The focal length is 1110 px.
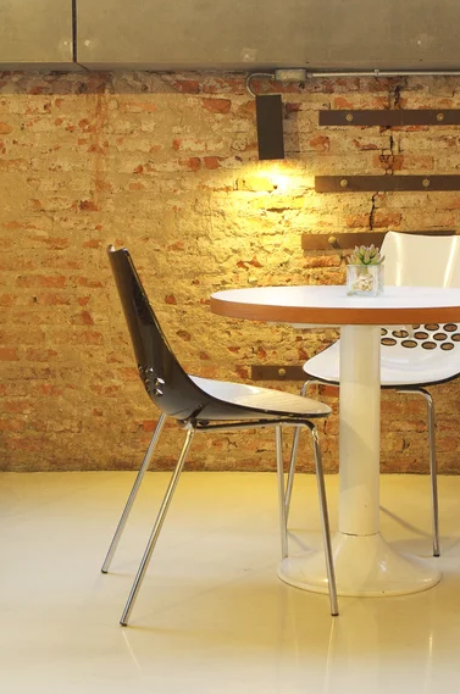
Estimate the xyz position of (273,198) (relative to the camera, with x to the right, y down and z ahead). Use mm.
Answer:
(184, -623, 4633)

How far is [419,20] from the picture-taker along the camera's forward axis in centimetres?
432

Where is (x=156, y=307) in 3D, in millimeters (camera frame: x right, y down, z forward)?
(-312, -166, 4722)

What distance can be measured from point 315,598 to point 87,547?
89 centimetres

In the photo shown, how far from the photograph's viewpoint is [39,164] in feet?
15.3

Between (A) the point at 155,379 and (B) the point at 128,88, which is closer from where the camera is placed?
(A) the point at 155,379

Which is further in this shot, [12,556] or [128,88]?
[128,88]

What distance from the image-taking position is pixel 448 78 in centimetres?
456

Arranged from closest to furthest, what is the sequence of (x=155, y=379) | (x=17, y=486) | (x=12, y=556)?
(x=155, y=379) → (x=12, y=556) → (x=17, y=486)

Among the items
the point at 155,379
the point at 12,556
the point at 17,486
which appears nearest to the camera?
the point at 155,379

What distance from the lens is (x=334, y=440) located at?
4.71 m

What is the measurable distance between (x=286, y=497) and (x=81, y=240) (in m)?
1.56

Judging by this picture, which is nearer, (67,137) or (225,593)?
(225,593)

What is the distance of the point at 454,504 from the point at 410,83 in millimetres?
1730

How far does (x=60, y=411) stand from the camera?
475 cm

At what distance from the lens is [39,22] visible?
440cm

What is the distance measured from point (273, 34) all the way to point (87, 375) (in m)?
1.61

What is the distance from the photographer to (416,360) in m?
3.81

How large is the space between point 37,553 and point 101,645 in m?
0.90

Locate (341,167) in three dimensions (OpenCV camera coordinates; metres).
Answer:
(0.46, -0.75, 4.61)

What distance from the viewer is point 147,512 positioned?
408 cm

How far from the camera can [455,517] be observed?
401 centimetres

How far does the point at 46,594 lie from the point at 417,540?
4.18ft
